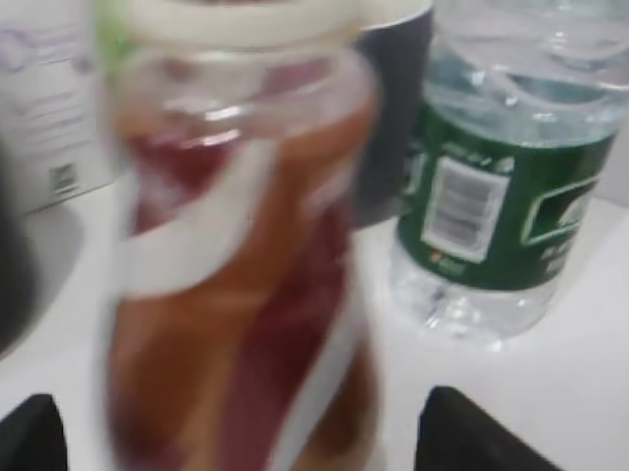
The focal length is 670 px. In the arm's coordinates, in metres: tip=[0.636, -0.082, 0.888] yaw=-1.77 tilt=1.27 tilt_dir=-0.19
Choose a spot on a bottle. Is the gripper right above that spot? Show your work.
Bottle: at (532, 81)
Spot straight below the gripper: (246, 446)
Offset right in the picture ≈ 0.077 m
Offset up in the picture ≈ 0.095 m
Picture right, in the arm's axes = (cos(yaw), sin(yaw)) = (cos(-1.77), sin(-1.77)) = (-0.198, -0.980)
Picture up, in the arm's axes = (-sin(yaw), cos(yaw)) = (0.980, -0.198)
Move = offset right * picture right + offset up * picture up = 0.077 * (-0.198, -0.980) + 0.095 * (0.980, -0.198) = (0.078, -0.094) m
Goal = tip + move = (0.636, -0.082) + (0.078, -0.094) = (0.714, -0.176) m
Length of the move = sqrt(0.078^2 + (-0.094)^2) = 0.122 m
Lined up (within 0.02 m)? 0.122 >= 0.02, so no
